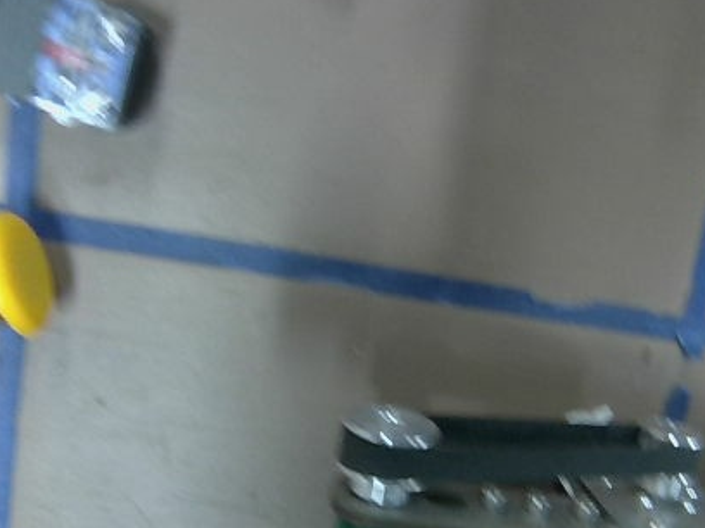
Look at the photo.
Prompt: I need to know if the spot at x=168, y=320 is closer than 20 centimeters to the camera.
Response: no

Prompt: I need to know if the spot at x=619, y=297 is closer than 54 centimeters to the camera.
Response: yes

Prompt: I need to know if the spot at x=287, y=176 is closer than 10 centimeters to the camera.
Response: no

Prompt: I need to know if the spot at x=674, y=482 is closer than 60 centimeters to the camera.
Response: yes

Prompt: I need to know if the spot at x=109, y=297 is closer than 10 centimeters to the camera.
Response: no

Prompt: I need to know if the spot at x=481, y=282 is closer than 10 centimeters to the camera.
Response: no

